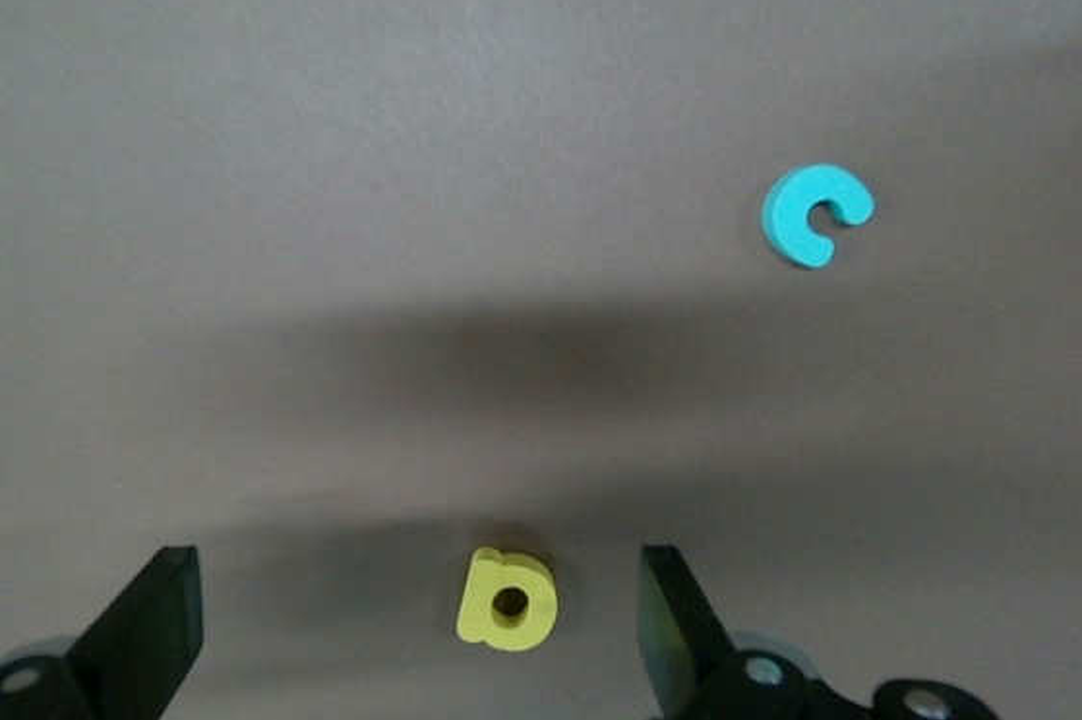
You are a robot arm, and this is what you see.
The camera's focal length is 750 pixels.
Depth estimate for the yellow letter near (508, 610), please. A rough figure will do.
Its depth is about 20 cm.

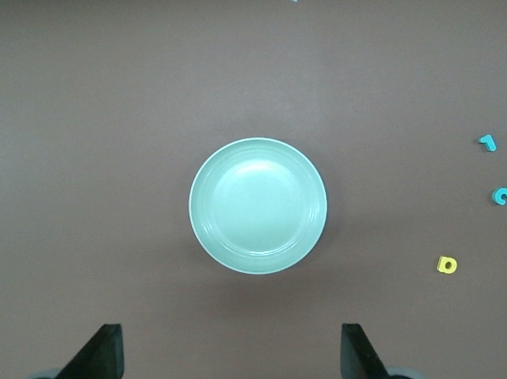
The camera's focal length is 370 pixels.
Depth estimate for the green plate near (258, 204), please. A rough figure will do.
Its depth is about 54 cm.

